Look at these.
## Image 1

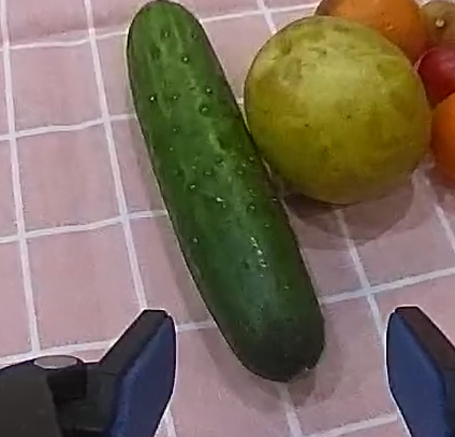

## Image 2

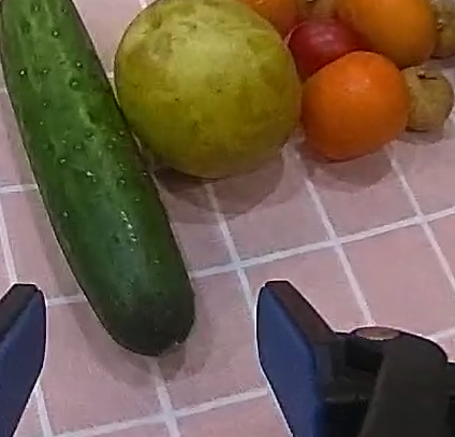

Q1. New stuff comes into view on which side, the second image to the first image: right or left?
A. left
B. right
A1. A.

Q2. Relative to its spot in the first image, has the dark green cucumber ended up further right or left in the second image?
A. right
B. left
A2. B.

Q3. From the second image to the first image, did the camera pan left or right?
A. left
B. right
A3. A.

